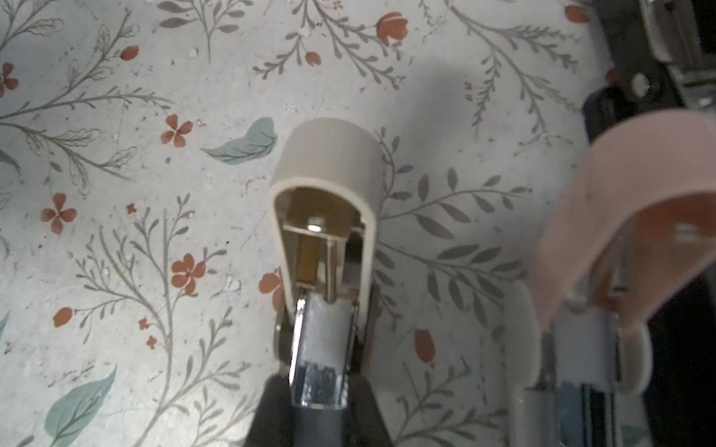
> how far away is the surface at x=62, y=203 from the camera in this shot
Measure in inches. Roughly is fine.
About 6 inches.
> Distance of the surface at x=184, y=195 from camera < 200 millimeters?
yes
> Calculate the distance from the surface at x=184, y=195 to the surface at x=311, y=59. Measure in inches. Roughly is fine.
My estimate is 3 inches.
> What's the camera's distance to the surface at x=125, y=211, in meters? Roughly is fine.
I'd say 0.15 meters.
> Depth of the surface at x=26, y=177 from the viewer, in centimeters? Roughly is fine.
It's 15 centimeters away.
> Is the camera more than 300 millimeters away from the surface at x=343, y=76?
no
